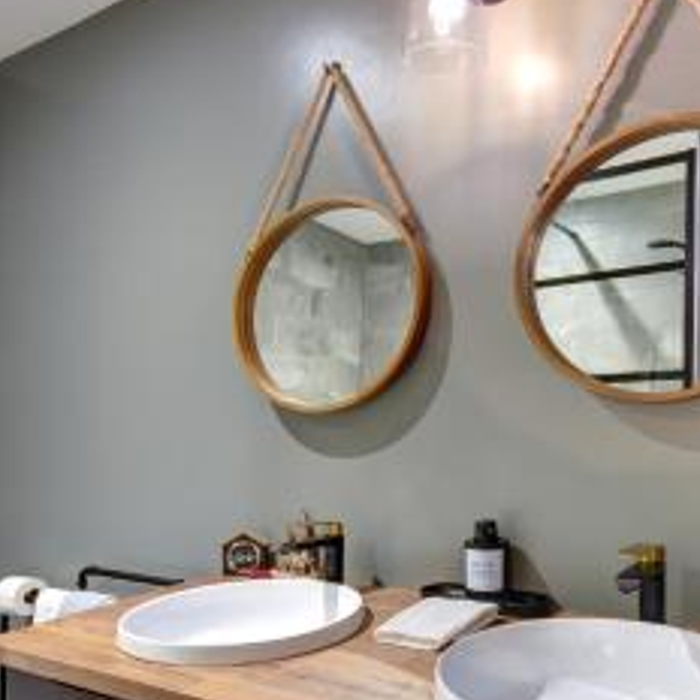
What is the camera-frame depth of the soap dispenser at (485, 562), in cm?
140.4
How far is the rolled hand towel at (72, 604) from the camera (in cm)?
192.8
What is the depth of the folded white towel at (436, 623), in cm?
124.7
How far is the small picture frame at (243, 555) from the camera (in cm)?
173.6
